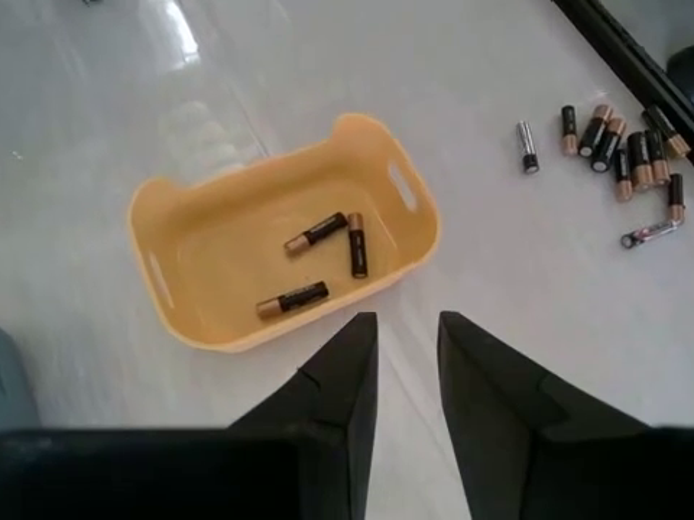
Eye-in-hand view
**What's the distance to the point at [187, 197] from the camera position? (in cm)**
~27.4 cm.

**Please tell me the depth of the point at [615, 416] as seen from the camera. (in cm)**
~5.9 cm.

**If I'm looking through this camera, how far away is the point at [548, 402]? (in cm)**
~6.3 cm.

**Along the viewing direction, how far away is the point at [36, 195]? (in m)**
~0.307 m.

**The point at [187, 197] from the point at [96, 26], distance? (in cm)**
~19.7 cm.

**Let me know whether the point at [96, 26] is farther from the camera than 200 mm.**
Yes.

